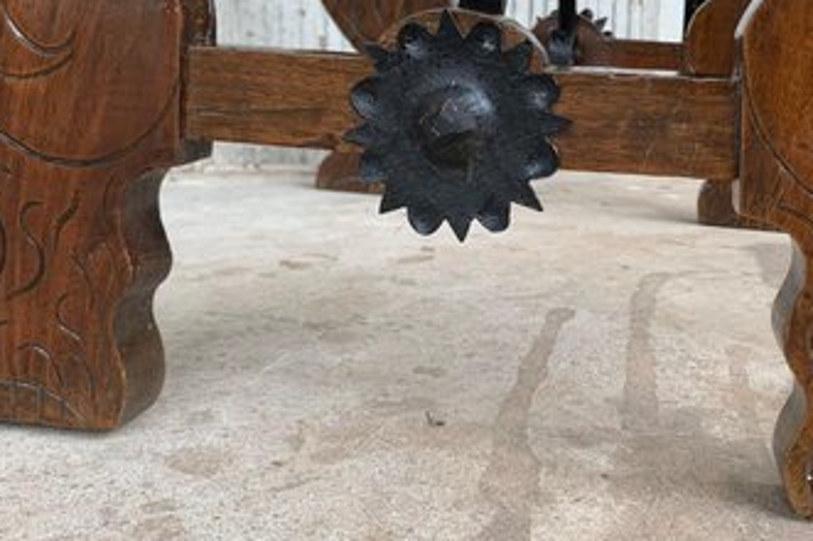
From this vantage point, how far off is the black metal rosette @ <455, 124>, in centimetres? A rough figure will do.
It's 77 centimeters away.
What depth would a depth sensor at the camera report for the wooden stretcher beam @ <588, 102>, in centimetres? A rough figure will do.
I'd estimate 78 centimeters.
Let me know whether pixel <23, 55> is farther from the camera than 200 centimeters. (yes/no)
no
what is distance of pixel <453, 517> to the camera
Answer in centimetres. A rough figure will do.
Maybe 75 centimeters.
